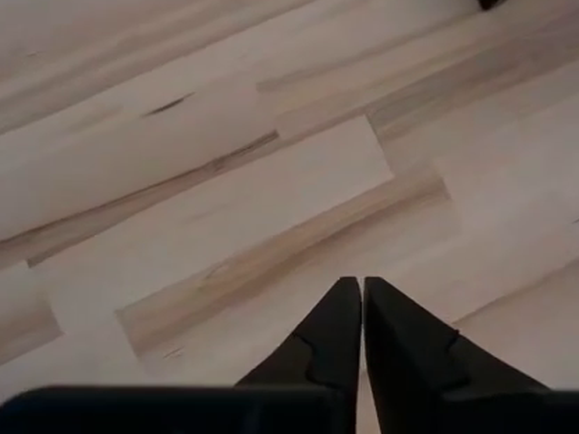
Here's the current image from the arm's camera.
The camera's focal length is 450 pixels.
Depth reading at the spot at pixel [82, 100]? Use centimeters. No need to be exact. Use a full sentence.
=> The photo places the spot at pixel [82, 100] at a depth of 26 cm.
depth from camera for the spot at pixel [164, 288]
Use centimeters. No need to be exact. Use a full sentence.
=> From the lens, the spot at pixel [164, 288] is about 26 cm away.
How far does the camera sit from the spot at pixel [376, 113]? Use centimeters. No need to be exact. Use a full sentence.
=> In this image, the depth of the spot at pixel [376, 113] is roughly 26 cm.
